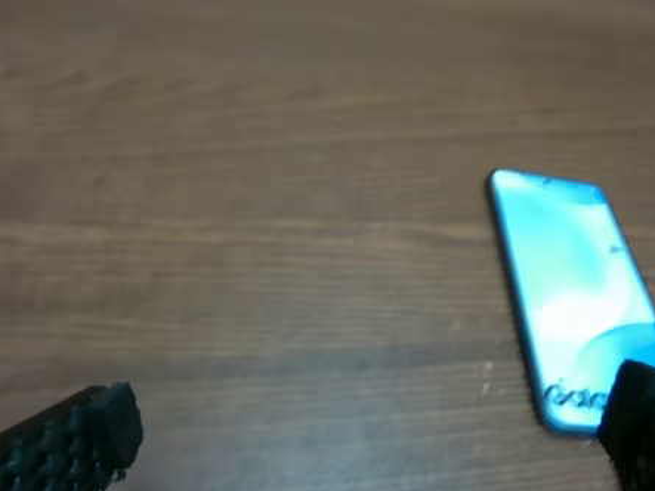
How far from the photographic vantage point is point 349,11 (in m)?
0.41

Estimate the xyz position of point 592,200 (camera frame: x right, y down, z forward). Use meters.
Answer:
(0.161, -0.027, 0.283)

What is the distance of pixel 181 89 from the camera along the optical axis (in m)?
0.30

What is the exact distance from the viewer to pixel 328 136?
0.30 meters

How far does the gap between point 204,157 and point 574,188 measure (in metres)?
0.22

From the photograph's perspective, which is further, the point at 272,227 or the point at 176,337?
the point at 272,227

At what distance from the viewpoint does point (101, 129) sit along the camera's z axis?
268 mm

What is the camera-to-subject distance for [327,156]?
284 millimetres

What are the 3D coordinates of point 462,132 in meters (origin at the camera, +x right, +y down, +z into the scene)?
(0.092, -0.077, 0.324)

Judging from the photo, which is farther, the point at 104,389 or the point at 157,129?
the point at 157,129

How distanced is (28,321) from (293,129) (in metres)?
0.17

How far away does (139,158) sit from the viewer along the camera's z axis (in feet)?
0.85

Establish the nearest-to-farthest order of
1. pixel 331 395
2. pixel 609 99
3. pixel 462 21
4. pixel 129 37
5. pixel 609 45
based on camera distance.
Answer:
pixel 331 395
pixel 129 37
pixel 609 99
pixel 462 21
pixel 609 45

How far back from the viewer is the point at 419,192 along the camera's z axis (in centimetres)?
27.6

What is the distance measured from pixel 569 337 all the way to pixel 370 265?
0.326 ft

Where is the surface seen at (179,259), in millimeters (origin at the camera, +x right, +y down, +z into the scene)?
(-67, 6, 222)

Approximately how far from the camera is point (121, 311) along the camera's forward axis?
0.660ft

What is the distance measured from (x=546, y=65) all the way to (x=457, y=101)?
12.8cm

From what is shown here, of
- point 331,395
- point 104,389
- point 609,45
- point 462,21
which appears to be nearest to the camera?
point 104,389

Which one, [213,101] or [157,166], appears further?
[213,101]

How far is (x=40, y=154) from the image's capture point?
0.25m

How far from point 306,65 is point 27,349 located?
25.1 cm

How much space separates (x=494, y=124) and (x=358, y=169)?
122mm
